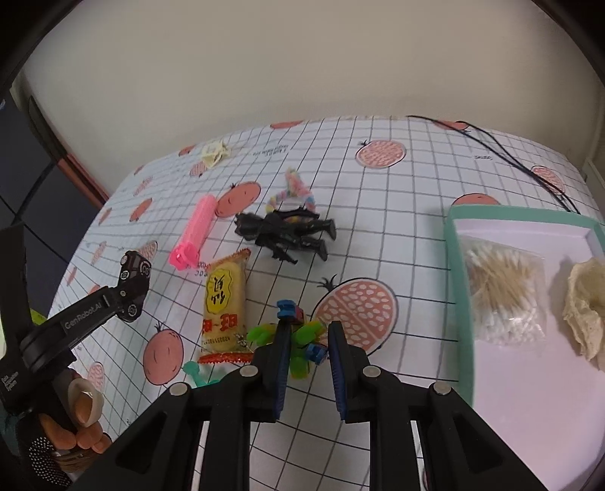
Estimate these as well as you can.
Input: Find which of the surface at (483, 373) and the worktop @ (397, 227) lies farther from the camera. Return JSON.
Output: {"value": "worktop @ (397, 227)"}
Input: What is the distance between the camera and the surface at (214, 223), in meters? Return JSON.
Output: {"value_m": 0.280}
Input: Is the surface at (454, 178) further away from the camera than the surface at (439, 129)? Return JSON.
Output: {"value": false}
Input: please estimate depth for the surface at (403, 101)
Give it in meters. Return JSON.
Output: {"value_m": 0.311}
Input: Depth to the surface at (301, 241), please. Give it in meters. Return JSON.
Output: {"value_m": 0.198}
